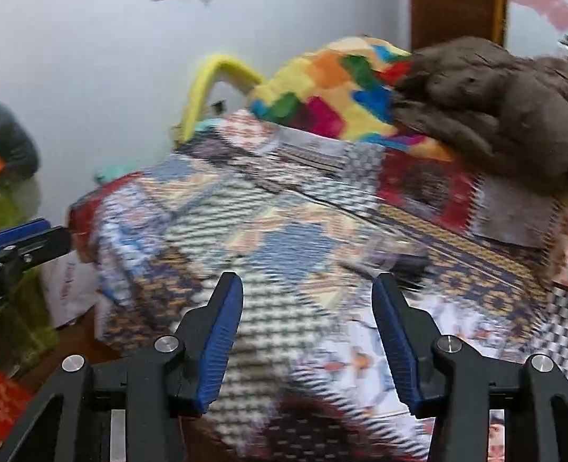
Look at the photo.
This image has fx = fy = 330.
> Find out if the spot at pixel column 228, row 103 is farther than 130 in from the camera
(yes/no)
No
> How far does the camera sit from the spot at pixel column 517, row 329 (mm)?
Maybe 363 mm.
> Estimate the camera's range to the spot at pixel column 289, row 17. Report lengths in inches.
60.8 in.
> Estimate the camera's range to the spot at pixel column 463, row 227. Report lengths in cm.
Its depth is about 52.2 cm.
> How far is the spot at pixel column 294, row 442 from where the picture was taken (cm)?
The spot at pixel column 294, row 442 sits about 34.8 cm away.
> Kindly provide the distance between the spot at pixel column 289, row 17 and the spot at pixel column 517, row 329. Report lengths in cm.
That's roughly 181.2 cm.
